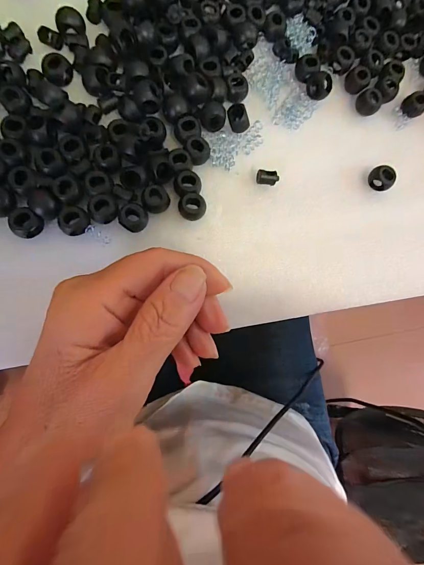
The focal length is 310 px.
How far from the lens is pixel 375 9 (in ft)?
0.757

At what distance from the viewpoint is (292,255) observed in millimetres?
210

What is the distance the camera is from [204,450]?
0.864ft

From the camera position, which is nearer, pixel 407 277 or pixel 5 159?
pixel 5 159

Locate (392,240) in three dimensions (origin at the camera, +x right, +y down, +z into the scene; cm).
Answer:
(13.4, -3.1, 22.7)

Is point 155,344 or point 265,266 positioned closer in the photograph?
point 155,344

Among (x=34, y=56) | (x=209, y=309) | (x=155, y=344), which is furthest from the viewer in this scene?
(x=34, y=56)

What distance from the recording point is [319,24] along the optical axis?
228 millimetres

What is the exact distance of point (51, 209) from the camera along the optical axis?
17.8 centimetres

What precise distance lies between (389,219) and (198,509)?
255 mm

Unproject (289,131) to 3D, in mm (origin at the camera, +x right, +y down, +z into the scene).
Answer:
(56, -109, 219)

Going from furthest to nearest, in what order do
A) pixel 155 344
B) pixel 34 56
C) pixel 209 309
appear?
1. pixel 34 56
2. pixel 209 309
3. pixel 155 344

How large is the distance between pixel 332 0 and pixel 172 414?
0.376 metres

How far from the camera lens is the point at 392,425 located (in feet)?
2.102

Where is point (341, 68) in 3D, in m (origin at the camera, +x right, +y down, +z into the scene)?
(0.096, -0.159, 0.226)

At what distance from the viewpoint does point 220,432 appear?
28.5 cm

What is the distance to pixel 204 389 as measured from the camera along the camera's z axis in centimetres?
36.7

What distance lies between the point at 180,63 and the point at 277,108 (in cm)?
7.2

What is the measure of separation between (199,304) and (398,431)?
0.699 meters

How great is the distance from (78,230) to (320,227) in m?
0.161

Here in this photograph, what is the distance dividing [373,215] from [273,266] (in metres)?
0.089

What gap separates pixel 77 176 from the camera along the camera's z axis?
0.601 ft

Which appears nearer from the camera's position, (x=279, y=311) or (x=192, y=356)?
(x=192, y=356)
